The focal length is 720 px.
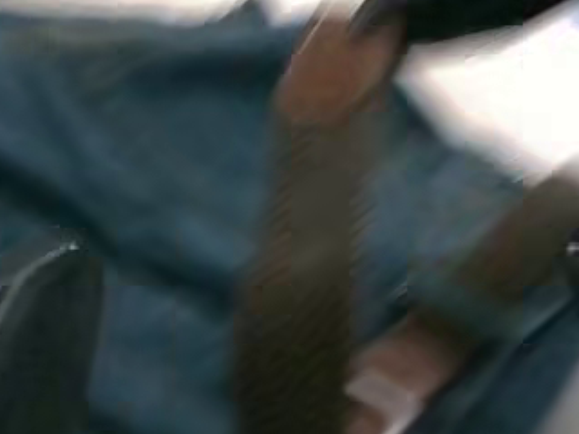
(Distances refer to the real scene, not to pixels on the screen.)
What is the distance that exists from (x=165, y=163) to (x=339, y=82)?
18.0cm

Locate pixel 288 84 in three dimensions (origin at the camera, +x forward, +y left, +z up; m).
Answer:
(0.196, 0.000, 0.036)

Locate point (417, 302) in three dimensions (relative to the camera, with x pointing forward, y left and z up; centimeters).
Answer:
(28.4, -5.1, -3.4)

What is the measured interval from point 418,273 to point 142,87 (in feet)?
0.610

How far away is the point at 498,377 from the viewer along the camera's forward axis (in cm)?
27.2

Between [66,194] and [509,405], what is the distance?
0.208m

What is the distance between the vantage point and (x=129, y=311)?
0.930ft

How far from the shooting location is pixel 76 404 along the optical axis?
8.8 cm

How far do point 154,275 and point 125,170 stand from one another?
0.218ft

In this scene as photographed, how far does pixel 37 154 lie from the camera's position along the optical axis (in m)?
0.335

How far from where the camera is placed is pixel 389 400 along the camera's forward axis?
24.6cm

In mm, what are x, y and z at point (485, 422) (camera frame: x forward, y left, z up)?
(259, -72, -75)

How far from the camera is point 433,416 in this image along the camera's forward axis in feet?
0.830

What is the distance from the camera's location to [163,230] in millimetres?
322

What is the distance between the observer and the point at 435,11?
199mm

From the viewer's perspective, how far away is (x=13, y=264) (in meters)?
0.077
